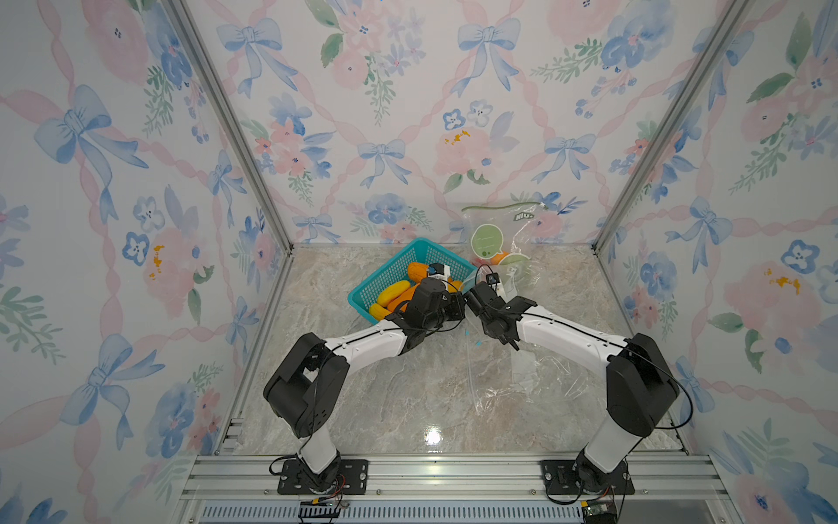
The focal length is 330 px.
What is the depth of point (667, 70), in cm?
81.2
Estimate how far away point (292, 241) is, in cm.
125.7
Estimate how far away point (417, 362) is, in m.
0.943
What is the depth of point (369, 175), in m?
1.044
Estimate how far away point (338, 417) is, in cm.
84.8
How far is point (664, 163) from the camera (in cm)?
94.3
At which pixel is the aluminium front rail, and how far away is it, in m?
(698, 478), 0.809 m
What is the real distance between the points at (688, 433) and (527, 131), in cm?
92.2
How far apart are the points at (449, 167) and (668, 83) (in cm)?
59.7
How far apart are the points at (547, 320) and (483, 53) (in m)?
0.658
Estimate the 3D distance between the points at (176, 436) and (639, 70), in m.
1.384
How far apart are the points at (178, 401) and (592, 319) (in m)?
1.130
